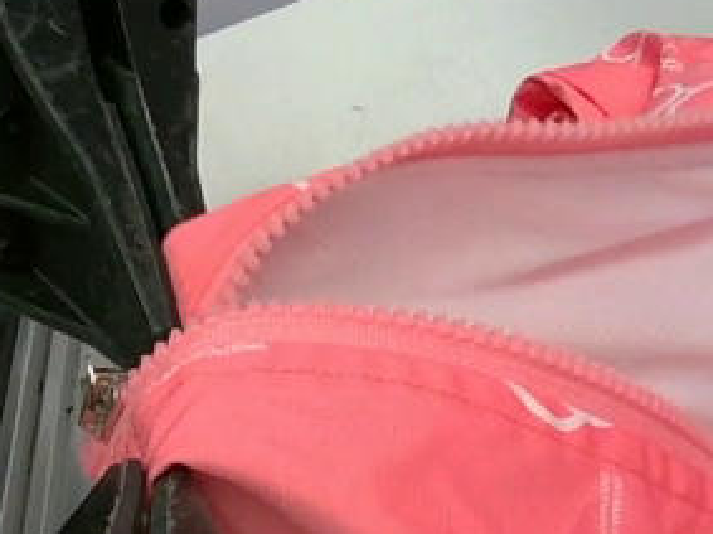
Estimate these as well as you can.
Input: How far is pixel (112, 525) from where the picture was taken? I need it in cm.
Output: 11
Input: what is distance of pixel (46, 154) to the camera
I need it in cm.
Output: 22
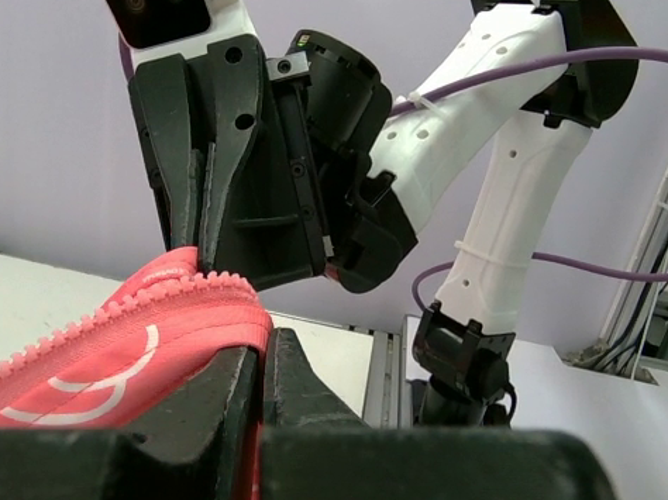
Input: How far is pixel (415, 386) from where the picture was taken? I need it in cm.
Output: 68
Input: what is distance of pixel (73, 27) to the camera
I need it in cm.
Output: 79
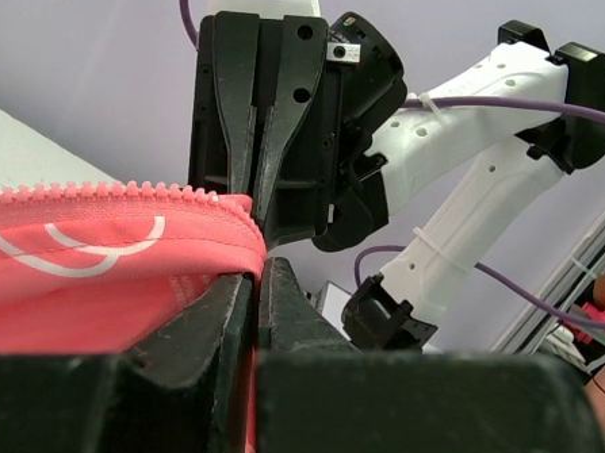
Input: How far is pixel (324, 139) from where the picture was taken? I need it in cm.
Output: 25
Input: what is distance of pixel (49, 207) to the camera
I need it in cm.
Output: 11
